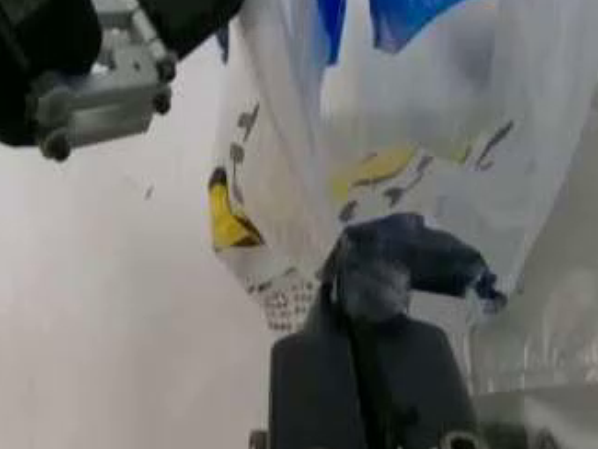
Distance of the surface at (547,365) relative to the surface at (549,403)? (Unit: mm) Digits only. 22
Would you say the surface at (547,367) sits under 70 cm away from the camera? Yes.
